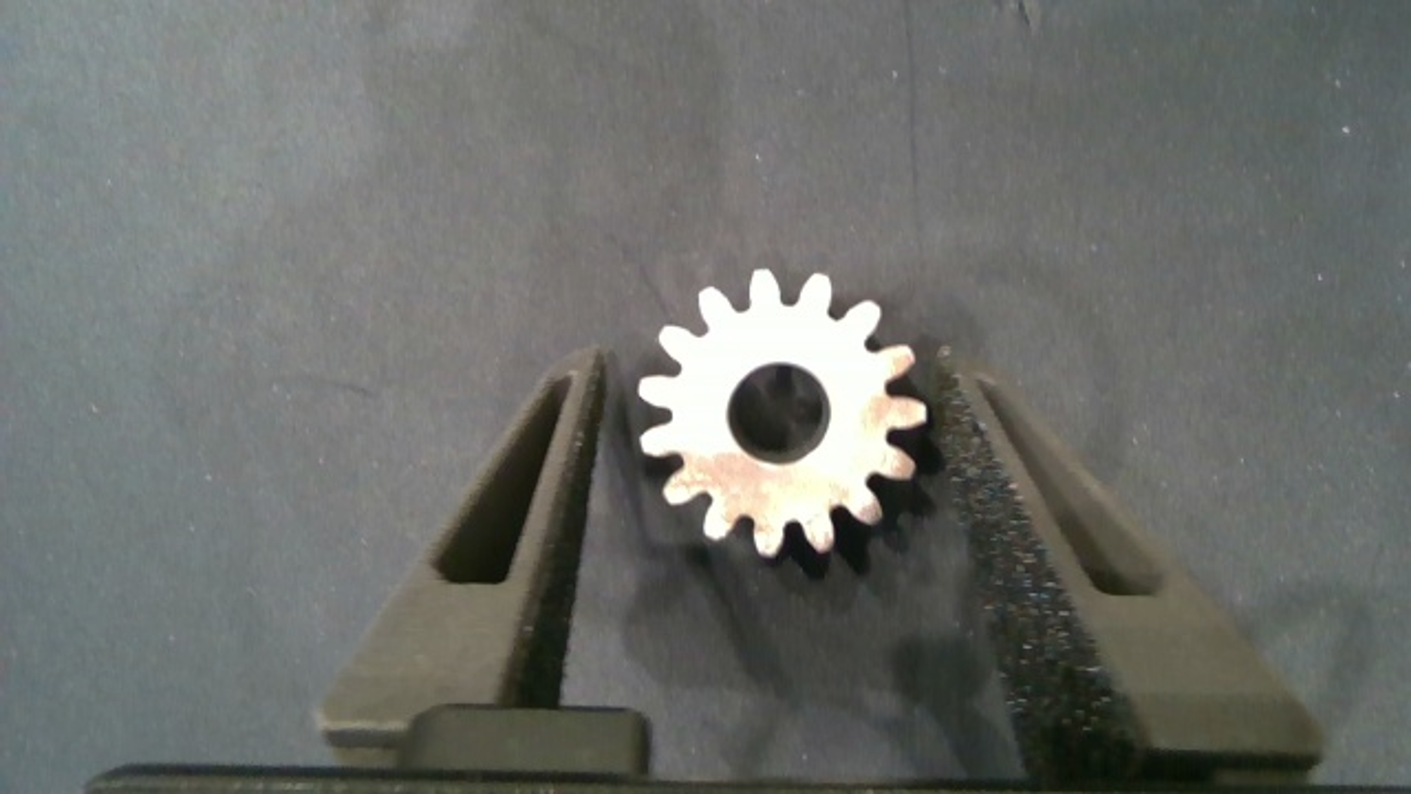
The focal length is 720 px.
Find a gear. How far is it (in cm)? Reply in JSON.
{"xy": [777, 492], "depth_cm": 11.6}
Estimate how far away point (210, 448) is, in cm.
14.1
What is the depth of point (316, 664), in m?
0.141
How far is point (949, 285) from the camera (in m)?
0.127
